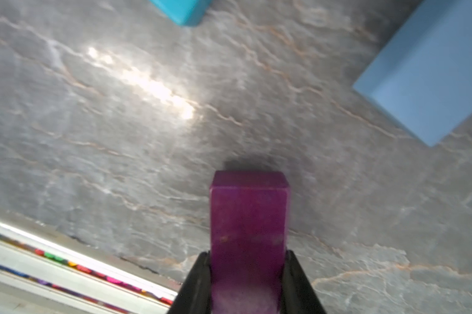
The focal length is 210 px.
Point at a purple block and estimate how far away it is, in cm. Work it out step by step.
Pixel: (250, 196)
Opposite edges: (210, 245), (285, 245)
Apparent size = 285 - 210 = 75 px
True size ≈ 2.8 cm
Distance = focal length * true size / apparent size = 210 * 2.8 / 75 = 7.8 cm
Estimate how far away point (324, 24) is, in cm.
6.7
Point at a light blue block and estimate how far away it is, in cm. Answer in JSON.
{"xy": [464, 43], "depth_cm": 5.5}
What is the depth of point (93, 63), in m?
0.074
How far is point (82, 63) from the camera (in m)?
0.074
